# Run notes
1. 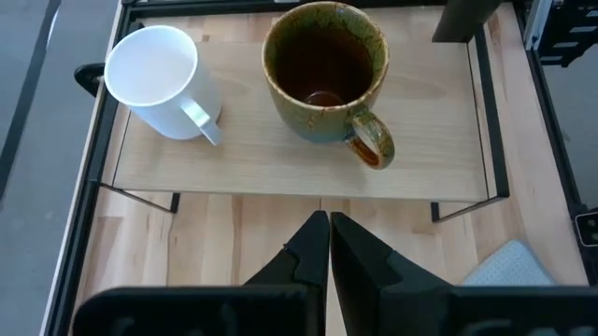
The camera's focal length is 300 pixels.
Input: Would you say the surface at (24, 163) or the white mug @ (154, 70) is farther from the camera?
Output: surface at (24, 163)
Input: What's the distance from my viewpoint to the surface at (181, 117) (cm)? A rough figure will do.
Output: 29
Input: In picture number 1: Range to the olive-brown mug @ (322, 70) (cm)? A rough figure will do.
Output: 31
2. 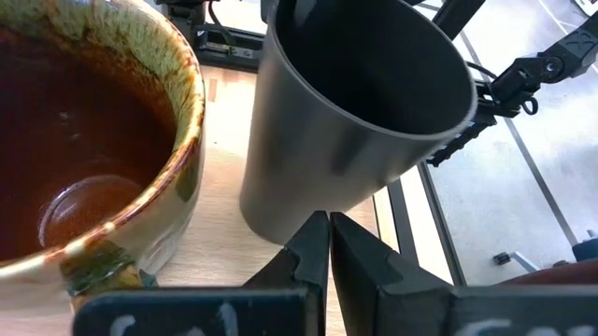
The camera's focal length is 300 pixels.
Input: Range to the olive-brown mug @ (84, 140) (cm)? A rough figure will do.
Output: 15
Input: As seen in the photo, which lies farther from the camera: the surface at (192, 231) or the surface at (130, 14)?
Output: surface at (192, 231)
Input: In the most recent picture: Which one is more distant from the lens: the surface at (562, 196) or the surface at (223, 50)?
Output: surface at (562, 196)
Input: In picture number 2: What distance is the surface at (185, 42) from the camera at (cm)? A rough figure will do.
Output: 10
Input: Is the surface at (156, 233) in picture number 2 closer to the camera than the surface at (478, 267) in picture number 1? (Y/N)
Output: Y
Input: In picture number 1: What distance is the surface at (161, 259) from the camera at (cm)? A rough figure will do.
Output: 48
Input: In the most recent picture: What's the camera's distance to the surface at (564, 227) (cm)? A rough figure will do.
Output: 174
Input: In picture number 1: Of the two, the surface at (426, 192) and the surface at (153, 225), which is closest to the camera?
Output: surface at (426, 192)
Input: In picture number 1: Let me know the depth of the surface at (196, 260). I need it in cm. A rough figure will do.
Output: 48
